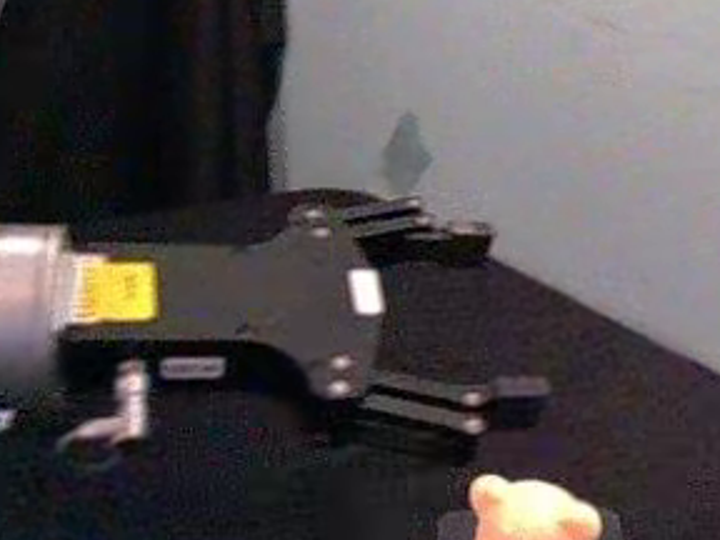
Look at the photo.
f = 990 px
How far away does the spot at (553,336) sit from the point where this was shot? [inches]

23 in.

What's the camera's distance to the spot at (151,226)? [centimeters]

77 cm.

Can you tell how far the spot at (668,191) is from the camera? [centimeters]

57 cm.

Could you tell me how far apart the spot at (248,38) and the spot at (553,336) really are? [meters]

0.46 m.

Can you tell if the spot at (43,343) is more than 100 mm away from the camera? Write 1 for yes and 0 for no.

1

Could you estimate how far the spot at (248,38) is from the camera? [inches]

36 in.

